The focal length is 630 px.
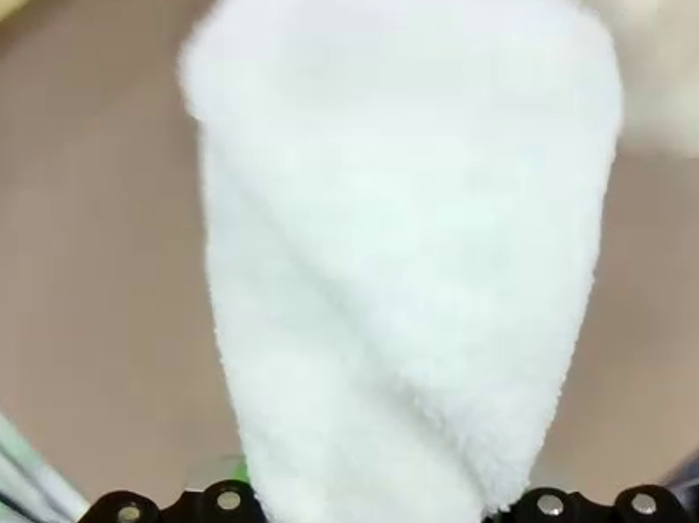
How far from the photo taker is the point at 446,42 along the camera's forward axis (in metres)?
0.08

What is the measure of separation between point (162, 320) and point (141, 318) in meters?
0.01

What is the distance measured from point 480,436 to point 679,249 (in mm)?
337

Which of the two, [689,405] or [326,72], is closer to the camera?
[326,72]

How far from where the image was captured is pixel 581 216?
88 mm

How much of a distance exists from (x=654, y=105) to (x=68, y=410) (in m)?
0.33

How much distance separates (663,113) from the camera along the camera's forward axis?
0.23 metres

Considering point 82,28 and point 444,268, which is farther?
point 82,28

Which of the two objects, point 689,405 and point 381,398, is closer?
point 381,398

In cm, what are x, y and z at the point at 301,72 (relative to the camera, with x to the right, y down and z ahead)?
(-0.7, -2.6, 8.5)

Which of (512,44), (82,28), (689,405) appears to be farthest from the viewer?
(689,405)

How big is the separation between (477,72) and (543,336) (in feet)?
0.13

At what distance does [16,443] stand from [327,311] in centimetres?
48.5

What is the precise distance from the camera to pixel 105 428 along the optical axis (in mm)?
324

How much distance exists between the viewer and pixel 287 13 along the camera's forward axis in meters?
0.09

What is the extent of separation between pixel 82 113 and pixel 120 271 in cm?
8.1

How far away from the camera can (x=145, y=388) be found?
323 mm

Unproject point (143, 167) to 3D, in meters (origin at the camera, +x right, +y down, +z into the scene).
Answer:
(-0.100, -0.045, 0.293)

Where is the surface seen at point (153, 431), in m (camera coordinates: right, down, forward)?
(-0.109, 0.094, 0.331)

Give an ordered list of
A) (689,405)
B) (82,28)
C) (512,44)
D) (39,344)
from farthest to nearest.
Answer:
(689,405)
(39,344)
(82,28)
(512,44)

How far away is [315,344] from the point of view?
94 mm

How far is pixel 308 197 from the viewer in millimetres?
86

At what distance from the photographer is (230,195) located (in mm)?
92
